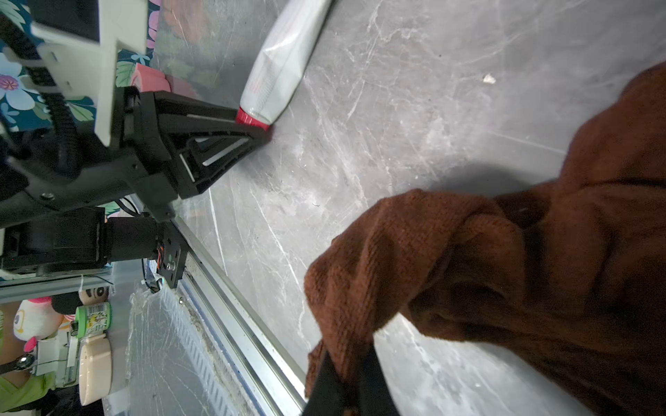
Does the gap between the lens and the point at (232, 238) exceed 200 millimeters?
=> yes
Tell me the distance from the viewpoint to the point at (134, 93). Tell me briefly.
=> Roughly 178 millimeters from the viewpoint.
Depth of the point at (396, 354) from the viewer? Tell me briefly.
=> Looks like 149 millimeters.
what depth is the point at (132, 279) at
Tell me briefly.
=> Maybe 532 millimeters.
